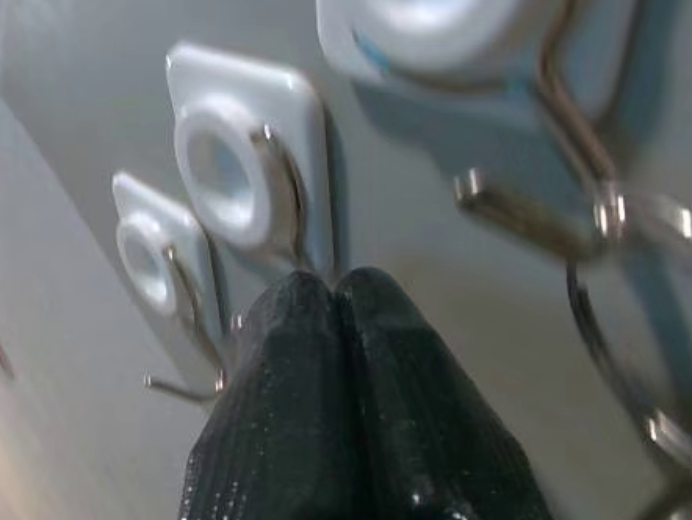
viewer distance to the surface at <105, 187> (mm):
191
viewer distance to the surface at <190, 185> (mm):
133
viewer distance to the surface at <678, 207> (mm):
71
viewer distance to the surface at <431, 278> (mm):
105
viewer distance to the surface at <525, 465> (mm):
67
